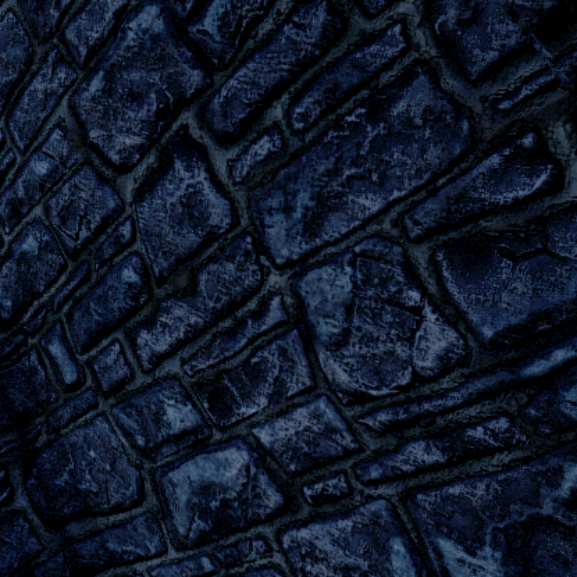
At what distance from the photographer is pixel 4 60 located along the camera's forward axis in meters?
3.48

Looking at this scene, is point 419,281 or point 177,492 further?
point 177,492

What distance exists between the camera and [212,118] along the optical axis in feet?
8.82

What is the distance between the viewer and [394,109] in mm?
2229

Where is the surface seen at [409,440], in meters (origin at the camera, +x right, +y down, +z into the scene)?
(0.63, 0.80, 2.44)

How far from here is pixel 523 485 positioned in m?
2.23

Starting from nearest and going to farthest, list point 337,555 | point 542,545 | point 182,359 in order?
point 542,545
point 337,555
point 182,359

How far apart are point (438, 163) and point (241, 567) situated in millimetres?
2874

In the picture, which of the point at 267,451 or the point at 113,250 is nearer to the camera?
the point at 267,451

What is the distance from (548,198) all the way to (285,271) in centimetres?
132

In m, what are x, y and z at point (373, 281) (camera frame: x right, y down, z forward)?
(0.44, -0.04, 2.40)

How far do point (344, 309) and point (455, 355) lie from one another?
60 cm

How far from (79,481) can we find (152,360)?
154 centimetres

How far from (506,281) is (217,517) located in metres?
2.43

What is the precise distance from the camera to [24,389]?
3.93 meters

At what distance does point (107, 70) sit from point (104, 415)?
103 inches

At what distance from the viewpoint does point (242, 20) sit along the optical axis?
251 centimetres

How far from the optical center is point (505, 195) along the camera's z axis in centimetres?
208

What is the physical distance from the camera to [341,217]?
243 cm

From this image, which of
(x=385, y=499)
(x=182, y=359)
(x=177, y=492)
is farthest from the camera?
(x=177, y=492)

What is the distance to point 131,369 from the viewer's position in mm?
3309

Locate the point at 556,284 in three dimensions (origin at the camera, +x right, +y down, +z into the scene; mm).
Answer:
(1159, -21, 2051)
